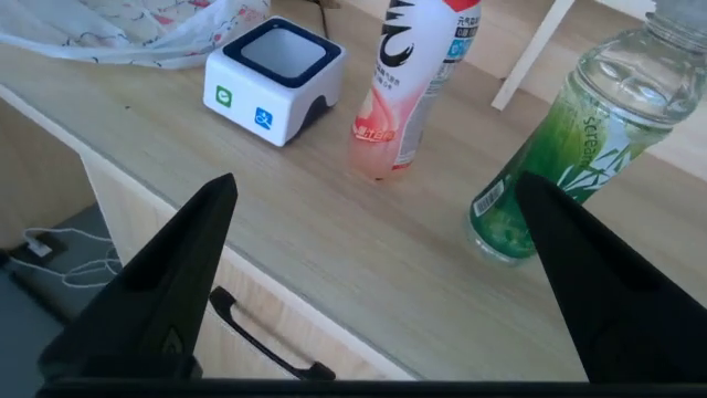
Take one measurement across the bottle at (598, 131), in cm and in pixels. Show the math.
True size ≈ 5.8 cm
Edges: (561, 90), (627, 164)
Size in pixels = sqrt((627 - 561)^2 + (164 - 90)^2) = 99 px
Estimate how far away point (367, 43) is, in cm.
55.5
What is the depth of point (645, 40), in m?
0.197
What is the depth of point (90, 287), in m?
1.189
